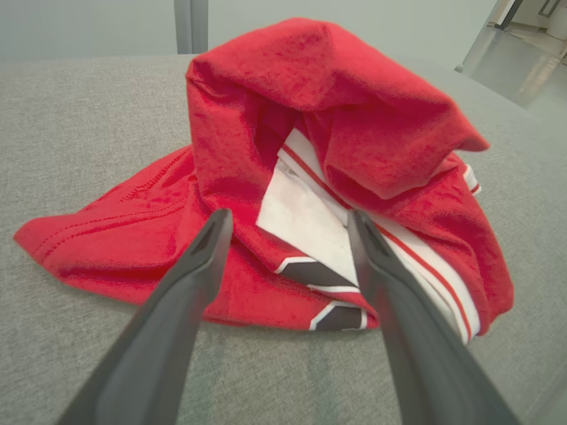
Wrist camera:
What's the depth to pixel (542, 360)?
186mm
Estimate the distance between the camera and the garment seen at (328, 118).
134mm
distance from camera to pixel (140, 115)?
221mm
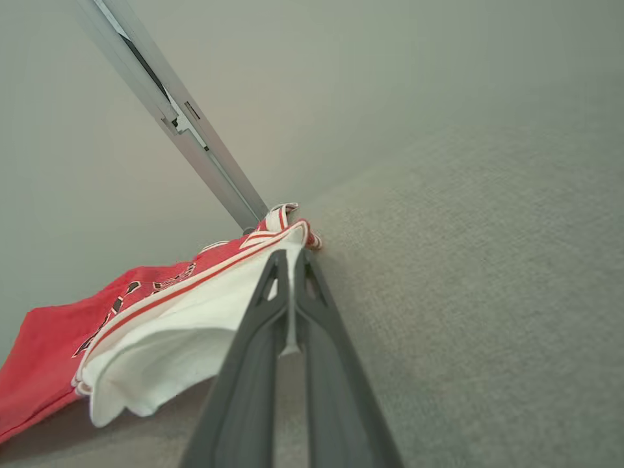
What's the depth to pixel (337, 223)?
294mm
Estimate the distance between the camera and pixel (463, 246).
212mm
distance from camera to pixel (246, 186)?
579mm
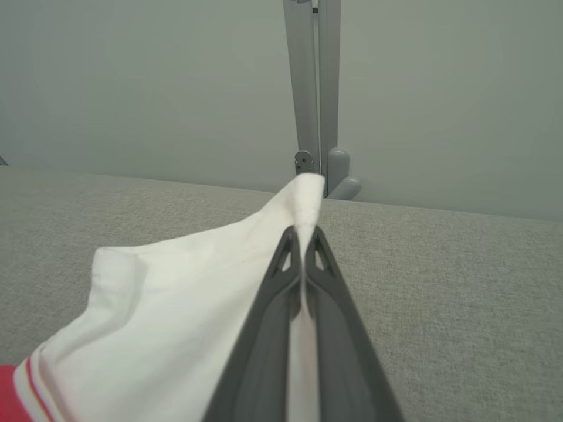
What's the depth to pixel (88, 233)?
232mm
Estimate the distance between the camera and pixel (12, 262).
219mm
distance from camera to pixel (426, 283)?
176mm
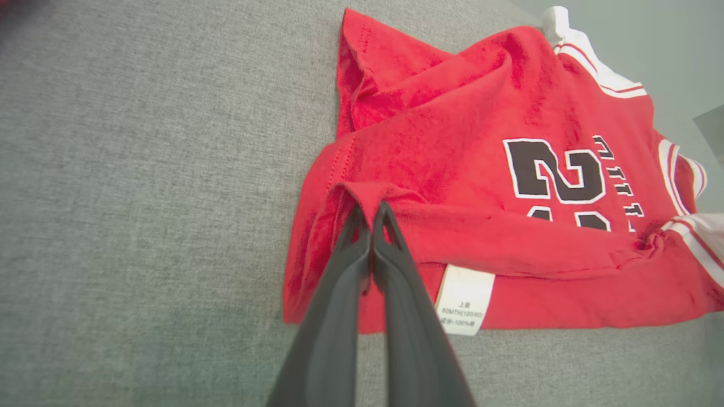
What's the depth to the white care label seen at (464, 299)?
139mm
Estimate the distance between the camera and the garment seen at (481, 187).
165mm
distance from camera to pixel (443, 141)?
150mm
